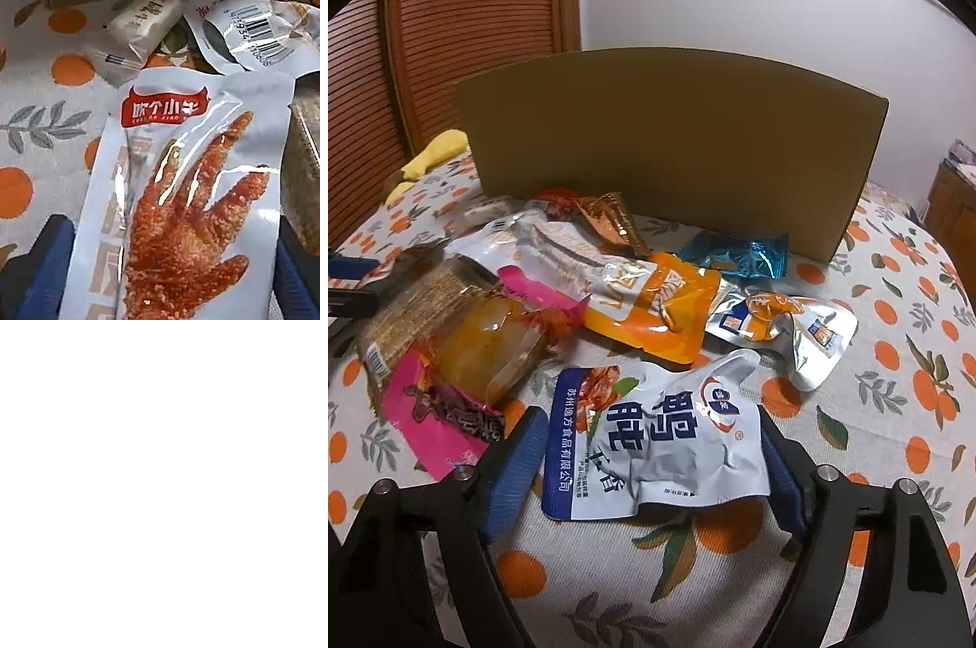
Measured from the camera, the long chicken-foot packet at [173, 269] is 10.4 cm away.
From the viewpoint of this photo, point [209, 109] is 13.3 cm away.
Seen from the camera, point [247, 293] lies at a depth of 10.0 cm.
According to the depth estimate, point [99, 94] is 16.0 cm from the camera.
